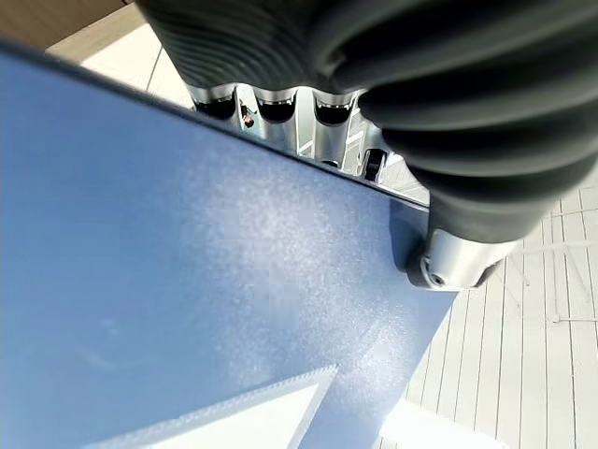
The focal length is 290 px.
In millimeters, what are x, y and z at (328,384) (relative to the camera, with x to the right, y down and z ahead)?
(9, 59, 119)

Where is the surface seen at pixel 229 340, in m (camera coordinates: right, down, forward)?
(-0.023, 0.030, 0.089)

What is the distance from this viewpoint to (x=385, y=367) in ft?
0.47

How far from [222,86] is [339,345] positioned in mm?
101

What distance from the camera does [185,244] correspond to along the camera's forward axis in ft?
0.23

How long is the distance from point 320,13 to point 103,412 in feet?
0.31

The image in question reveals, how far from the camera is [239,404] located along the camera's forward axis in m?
0.09

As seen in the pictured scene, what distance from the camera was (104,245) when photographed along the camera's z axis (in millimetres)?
62

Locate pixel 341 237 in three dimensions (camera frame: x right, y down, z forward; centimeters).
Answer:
(1.2, -0.1, 9.4)

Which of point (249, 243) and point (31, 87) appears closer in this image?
point (31, 87)

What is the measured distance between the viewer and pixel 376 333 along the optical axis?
127mm

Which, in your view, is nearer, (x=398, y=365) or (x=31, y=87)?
(x=31, y=87)

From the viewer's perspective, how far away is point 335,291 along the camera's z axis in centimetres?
10.6

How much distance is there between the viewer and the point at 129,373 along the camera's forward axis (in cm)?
7.0

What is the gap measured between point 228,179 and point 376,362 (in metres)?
0.11

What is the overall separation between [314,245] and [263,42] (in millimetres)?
54

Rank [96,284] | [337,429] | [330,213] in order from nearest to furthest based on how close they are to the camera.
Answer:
[96,284] < [330,213] < [337,429]

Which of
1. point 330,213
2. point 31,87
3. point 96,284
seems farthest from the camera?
point 330,213

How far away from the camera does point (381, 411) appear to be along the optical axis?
15.9 cm

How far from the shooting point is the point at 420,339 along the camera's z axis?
6.07 inches

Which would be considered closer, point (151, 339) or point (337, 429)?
point (151, 339)

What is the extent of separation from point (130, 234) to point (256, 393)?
0.209 feet

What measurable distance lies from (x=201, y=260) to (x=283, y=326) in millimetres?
40
